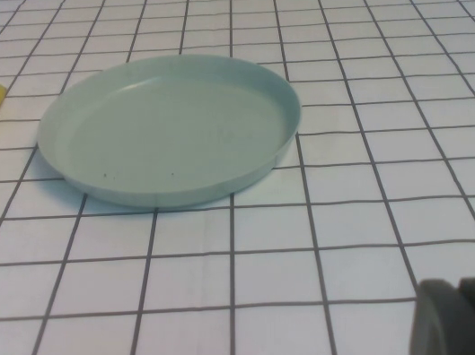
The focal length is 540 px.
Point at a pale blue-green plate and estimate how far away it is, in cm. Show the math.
Pixel: (170, 128)
Opposite edges: (40, 151), (301, 112)
Apparent span = √((301 - 40)² + (151 - 112)²) = 264 px
Actual span ≈ 19.2 cm
Depth = focal length × actual span / apparent span = 540 × 19.2 / 264 = 39.3 cm
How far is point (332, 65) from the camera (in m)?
0.505
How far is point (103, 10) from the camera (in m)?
0.614
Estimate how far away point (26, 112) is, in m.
0.455
